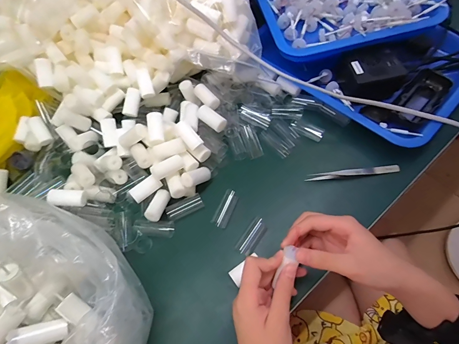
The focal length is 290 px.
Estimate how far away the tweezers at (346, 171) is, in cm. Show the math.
Opposite edges: (305, 179), (400, 169)
Physical span across the line of sight ≈ 13.3 cm
Apparent span = √((400 - 305)² + (179 - 169)²) = 96 px
Depth = focal length · physical span / apparent span = 290 · 13.3 / 96 = 40.2 cm
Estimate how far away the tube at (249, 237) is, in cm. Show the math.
Opposite edges: (262, 218), (240, 253)
Physical span across the line of sight ≈ 5.3 cm
Apparent span = √((262 - 240)² + (253 - 218)²) = 41 px
Depth = focal length · physical span / apparent span = 290 · 5.3 / 41 = 37.5 cm
